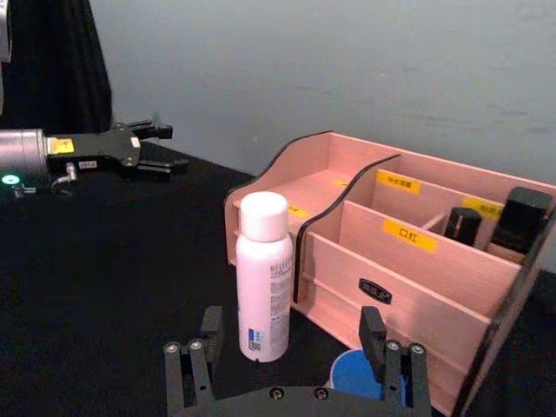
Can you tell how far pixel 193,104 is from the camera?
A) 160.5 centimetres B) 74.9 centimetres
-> B) 74.9 centimetres
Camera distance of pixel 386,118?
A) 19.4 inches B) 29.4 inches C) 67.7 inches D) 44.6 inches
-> A) 19.4 inches
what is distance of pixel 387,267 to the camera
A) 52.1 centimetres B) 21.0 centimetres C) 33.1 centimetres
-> C) 33.1 centimetres
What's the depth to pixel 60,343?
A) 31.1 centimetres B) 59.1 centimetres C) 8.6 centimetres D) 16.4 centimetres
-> A) 31.1 centimetres
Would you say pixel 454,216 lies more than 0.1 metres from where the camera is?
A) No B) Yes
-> B) Yes
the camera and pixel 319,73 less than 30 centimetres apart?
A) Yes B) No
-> B) No
